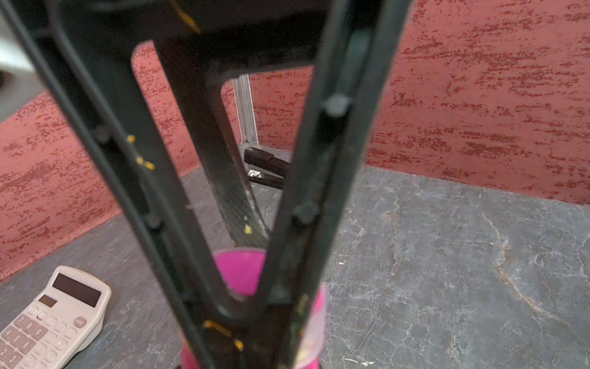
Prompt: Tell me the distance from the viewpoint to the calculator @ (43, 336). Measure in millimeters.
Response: 348 mm

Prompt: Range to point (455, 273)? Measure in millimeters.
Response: 435 mm

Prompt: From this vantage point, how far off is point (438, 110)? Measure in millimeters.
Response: 651 mm

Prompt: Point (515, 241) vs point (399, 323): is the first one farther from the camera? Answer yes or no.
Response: Yes

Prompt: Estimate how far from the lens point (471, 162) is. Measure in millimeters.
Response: 662 mm

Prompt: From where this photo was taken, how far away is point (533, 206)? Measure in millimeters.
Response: 541 mm

